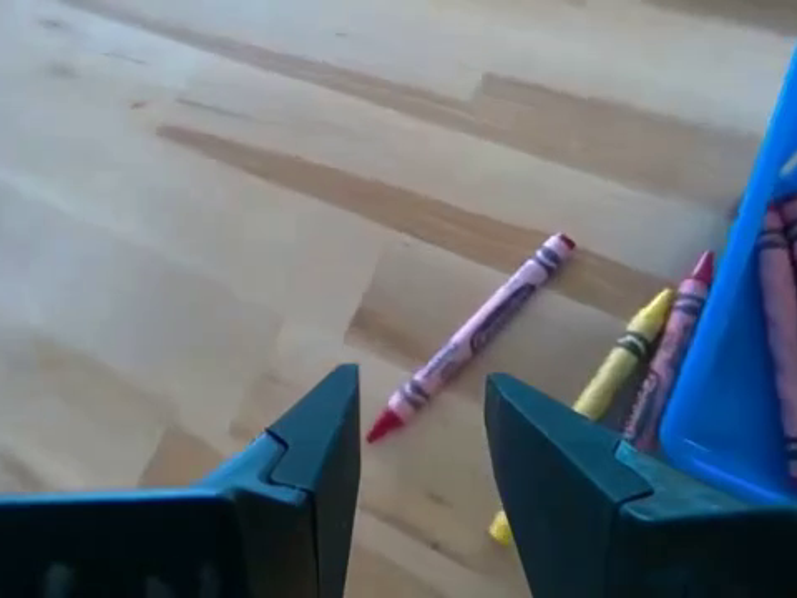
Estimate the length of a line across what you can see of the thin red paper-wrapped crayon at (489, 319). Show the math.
Physical size ≈ 9.4 cm
Edges: (368, 441), (570, 239)
Size in the image = √((570 − 368)² + (441 − 239)²) = 286 px
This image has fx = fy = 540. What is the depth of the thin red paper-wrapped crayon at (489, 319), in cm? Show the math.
Depth = focal length × physical size ÷ size in the image = 540 × 9.4 ÷ 286 = 17.7 cm
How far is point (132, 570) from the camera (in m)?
0.037
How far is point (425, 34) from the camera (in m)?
0.211
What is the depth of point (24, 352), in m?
0.209
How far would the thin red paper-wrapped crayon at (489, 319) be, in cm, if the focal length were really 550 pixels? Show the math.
Depth = focal length × physical size ÷ size in the image = 550 × 9.4 ÷ 286 = 18.1 cm
